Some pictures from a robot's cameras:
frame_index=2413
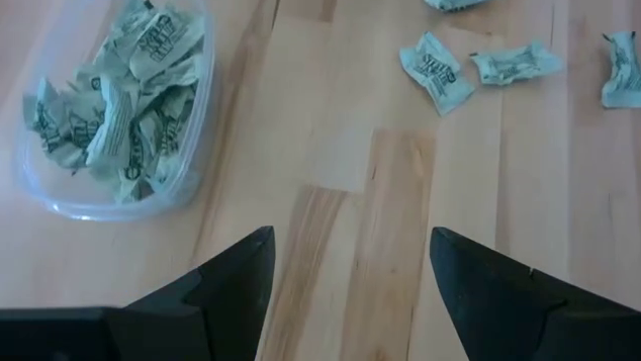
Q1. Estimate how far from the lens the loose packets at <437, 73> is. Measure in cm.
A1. 23.0

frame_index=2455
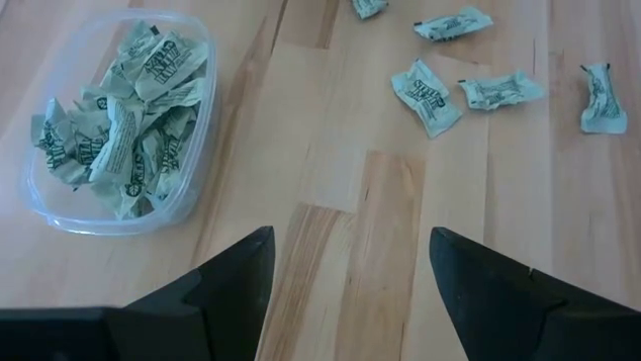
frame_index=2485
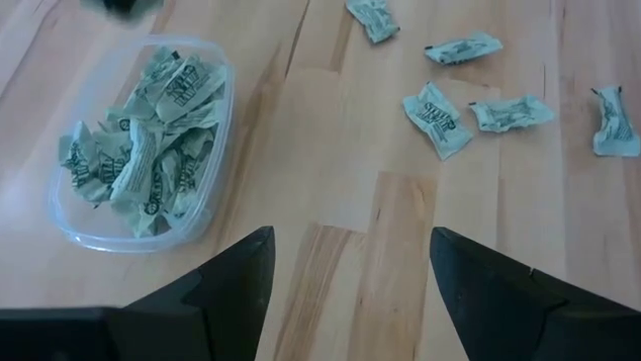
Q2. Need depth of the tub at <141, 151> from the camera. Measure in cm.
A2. 19.1

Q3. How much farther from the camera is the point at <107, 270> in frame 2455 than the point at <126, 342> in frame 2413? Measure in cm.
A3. 17.1

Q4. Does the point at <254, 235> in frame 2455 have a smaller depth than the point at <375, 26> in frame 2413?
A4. Yes

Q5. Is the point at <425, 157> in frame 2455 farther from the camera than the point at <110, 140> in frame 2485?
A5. Yes

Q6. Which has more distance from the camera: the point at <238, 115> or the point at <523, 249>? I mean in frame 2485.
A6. point at <238, 115>

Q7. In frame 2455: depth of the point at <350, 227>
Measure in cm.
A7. 21.8

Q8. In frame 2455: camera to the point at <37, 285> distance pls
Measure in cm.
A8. 20.6

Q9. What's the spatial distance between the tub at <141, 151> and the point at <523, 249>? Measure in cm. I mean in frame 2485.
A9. 25.1

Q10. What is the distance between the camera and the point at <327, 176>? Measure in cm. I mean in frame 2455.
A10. 22.9

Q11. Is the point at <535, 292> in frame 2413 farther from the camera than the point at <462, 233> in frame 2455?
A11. No

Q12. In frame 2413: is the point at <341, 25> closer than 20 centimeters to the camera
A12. No

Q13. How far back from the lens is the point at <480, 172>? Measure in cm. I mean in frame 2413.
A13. 21.6

